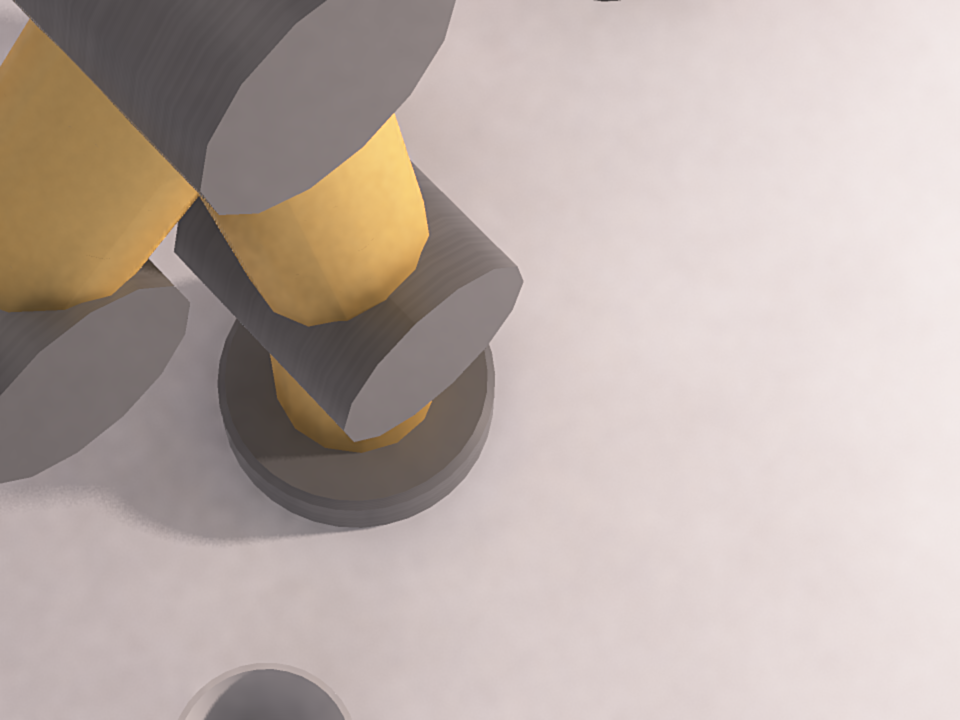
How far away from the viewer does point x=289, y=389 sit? 106.2 centimeters
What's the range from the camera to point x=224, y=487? 113.5 centimeters
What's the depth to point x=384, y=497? 109.9 centimeters
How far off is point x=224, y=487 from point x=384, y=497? 9.2 centimeters
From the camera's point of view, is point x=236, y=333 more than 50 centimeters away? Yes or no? Yes
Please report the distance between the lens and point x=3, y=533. 112.3 centimeters
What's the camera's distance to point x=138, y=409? 115.1 centimeters
